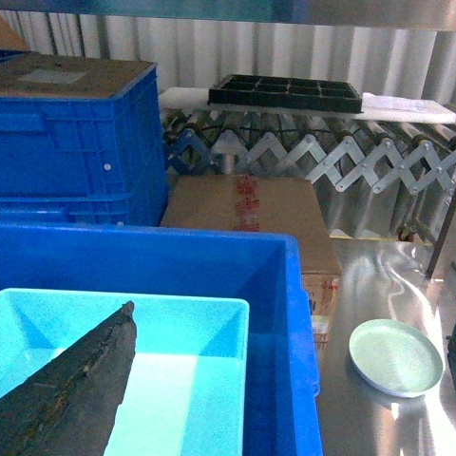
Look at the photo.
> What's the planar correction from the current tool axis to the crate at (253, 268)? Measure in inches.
left 0.8 / down 9.2
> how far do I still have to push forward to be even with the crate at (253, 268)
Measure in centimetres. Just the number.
35.7
